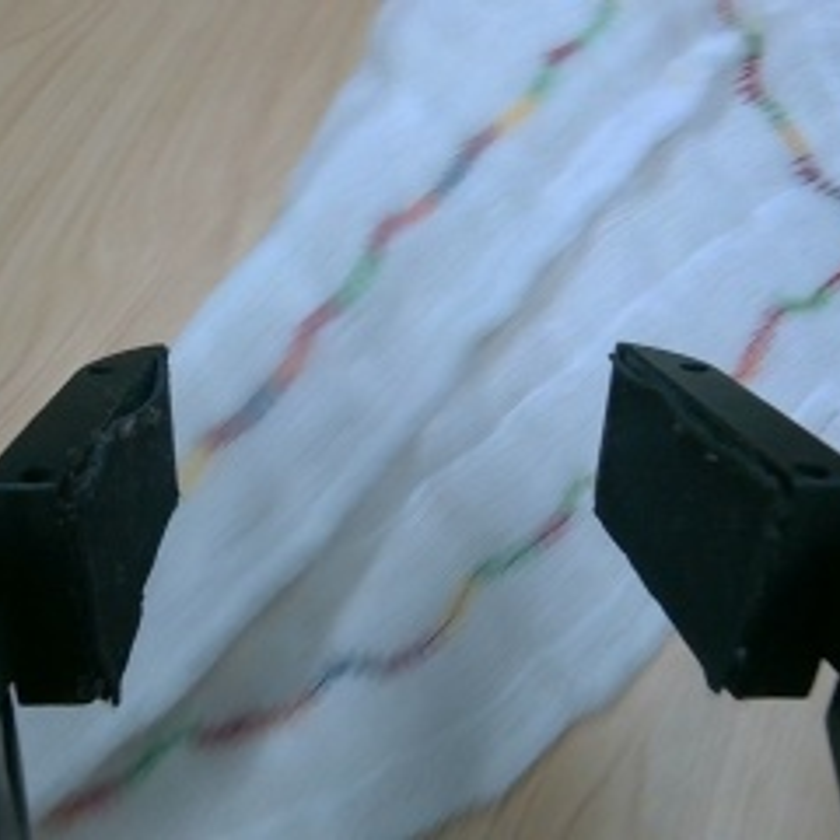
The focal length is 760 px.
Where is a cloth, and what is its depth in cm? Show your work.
Location: (628, 264)
Opposite edges: (281, 223), (645, 657)
Size in pixels = sqrt((645 - 281)**2 + (657 - 223)**2) = 566 px
Actual size ~ 13.0 cm
Distance from the camera = focal length * actual size / size in pixels = 760 * 13.0 / 566 = 17.5 cm
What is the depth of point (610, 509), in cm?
10.9
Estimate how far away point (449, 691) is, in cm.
14.4
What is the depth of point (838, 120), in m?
0.19
